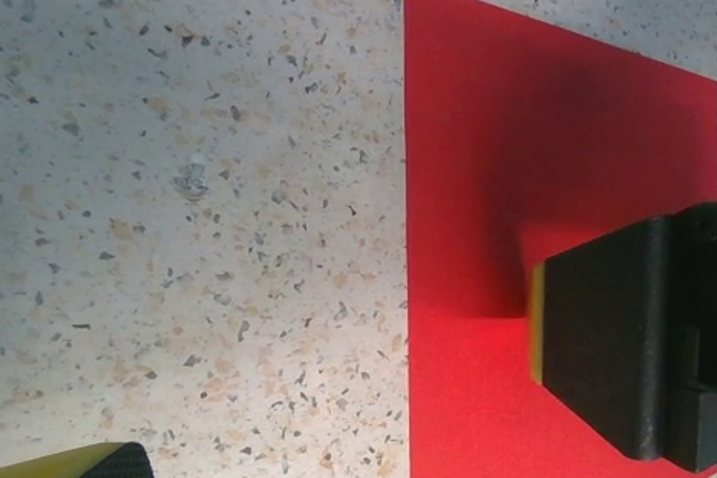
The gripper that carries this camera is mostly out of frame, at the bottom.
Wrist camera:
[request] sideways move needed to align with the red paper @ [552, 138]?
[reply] The lateral shift required before the jaws line up with the red paper @ [552, 138] is 41 mm right.
